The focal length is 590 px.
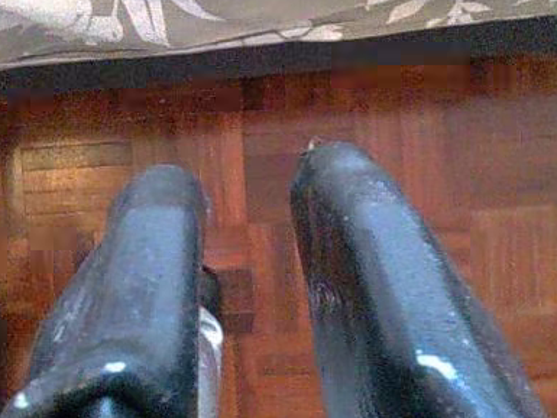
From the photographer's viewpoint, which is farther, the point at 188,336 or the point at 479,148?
the point at 479,148

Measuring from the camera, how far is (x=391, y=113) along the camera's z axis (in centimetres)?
68.6

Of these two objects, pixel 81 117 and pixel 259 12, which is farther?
pixel 81 117

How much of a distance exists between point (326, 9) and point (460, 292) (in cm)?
41.6

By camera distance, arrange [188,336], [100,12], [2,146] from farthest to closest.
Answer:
[2,146], [100,12], [188,336]

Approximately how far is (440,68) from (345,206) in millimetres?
654

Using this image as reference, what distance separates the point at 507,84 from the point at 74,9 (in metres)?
0.494

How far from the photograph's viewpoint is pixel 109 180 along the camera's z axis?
67.1 centimetres

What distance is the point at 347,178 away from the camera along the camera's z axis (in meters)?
0.080

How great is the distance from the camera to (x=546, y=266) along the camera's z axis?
2.310 ft

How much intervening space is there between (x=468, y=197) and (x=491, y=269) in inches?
3.57

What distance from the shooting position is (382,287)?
63 mm

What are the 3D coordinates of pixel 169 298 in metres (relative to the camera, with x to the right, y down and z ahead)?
(-0.012, 0.010, 0.063)

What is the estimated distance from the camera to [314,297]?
0.277 feet

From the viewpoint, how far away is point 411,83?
68.5 cm

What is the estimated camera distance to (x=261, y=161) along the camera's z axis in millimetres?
677

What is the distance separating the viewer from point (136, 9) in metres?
0.423

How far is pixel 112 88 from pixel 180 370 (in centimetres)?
65.1

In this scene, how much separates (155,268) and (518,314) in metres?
0.717

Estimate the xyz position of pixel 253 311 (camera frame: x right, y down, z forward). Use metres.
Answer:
(-0.030, 0.121, 0.677)

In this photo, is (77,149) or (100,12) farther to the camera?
(77,149)

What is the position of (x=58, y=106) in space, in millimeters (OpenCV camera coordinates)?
(-257, -119, 666)

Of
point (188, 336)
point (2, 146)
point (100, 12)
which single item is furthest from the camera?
point (2, 146)
